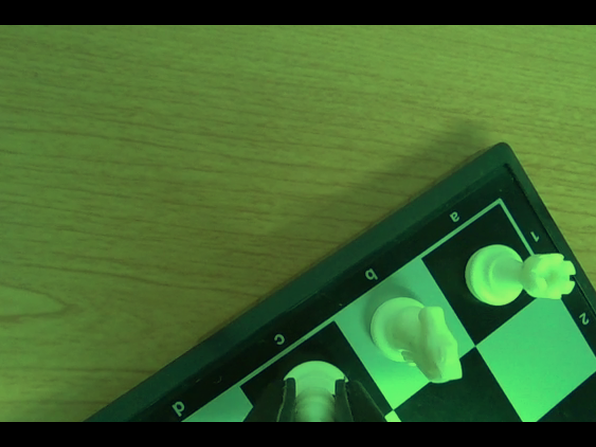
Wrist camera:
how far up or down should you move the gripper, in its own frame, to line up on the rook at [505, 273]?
2.0 centimeters up
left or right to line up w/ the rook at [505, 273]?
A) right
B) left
A)
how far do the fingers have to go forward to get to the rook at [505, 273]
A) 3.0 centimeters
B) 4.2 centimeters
A)
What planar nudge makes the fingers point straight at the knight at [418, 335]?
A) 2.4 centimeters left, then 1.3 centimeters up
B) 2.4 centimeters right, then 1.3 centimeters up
B)
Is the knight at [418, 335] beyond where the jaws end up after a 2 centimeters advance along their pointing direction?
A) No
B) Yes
A)
